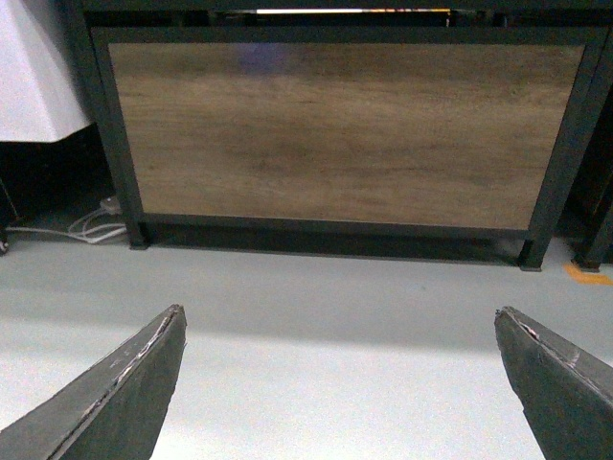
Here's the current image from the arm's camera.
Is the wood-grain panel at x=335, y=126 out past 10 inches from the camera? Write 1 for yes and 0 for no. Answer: 1
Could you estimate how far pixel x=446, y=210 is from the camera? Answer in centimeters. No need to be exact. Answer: about 91 centimeters
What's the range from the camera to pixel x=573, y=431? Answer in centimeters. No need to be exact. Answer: about 8 centimeters
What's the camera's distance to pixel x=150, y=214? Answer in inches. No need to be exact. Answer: about 40 inches
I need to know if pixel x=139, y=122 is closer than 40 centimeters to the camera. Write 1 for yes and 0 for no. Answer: 0
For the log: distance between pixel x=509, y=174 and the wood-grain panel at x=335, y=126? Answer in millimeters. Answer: about 402 millimeters
